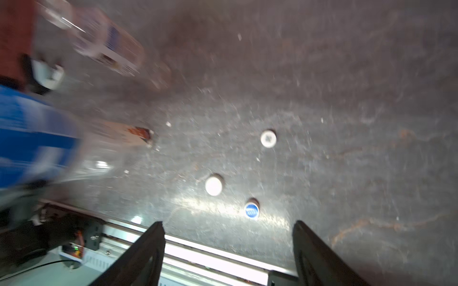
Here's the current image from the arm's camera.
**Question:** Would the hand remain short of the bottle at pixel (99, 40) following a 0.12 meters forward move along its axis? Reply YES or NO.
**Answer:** YES.

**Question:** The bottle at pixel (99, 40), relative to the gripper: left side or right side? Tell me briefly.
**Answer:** Left, no doubt.

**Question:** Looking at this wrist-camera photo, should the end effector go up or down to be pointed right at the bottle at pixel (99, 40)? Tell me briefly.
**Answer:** Up, in its own frame.

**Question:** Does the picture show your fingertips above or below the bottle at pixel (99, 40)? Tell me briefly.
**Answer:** In the picture, the fingertips are below the bottle at pixel (99, 40).

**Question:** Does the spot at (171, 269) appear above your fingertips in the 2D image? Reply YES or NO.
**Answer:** NO.

